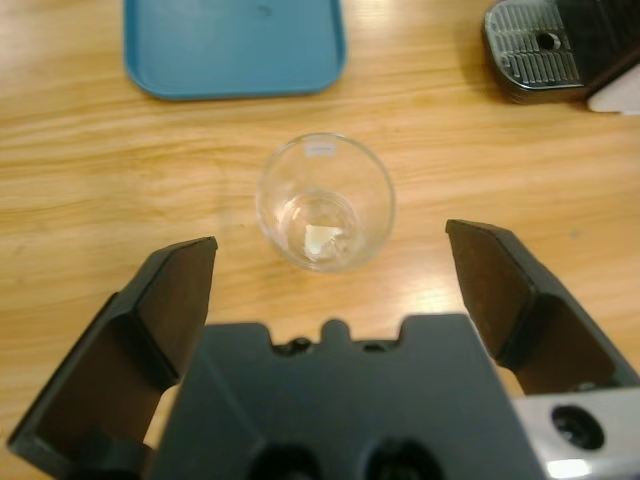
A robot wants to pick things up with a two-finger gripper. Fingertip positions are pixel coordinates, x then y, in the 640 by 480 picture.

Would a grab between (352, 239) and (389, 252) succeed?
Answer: Yes

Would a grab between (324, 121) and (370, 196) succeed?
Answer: Yes

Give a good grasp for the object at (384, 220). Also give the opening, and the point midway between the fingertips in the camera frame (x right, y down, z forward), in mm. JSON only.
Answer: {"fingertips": [[326, 200], [336, 118]], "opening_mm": 54, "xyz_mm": [3, -63, 187]}

